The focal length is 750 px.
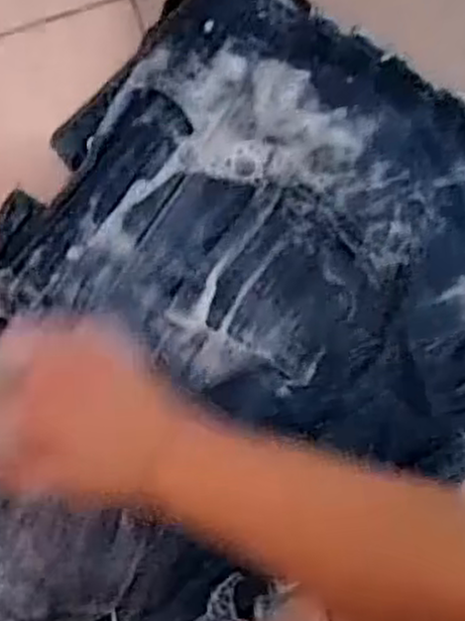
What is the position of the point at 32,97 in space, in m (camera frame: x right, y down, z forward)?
(-0.128, -0.134, 0.481)

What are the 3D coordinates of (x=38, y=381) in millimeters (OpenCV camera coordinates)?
(-112, 41, 422)

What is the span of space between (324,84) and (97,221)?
16.5cm

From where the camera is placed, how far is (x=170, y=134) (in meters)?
0.478

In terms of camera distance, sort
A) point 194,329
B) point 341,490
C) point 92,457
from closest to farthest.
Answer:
point 341,490
point 92,457
point 194,329

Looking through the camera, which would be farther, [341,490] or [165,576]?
[165,576]

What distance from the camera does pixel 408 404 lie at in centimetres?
51.2

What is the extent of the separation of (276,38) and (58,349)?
231 mm

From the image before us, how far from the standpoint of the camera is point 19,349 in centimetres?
42.8

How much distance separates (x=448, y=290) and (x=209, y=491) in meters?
0.224

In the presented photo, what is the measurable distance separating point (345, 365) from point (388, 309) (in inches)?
1.85

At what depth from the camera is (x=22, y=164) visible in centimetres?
48.2

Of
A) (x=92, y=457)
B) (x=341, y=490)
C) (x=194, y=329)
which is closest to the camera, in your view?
(x=341, y=490)

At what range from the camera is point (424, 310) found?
513mm

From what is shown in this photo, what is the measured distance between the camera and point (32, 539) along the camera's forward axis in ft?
1.512

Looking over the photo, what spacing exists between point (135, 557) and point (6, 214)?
0.783 feet

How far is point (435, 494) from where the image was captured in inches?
13.38

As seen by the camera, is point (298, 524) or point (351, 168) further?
point (351, 168)

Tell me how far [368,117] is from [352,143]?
1.9 cm

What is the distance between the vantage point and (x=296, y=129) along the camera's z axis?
0.486m

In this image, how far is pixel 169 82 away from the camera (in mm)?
473

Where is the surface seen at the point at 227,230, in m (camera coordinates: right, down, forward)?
(-0.004, -0.050, 0.492)

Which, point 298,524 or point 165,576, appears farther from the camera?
point 165,576
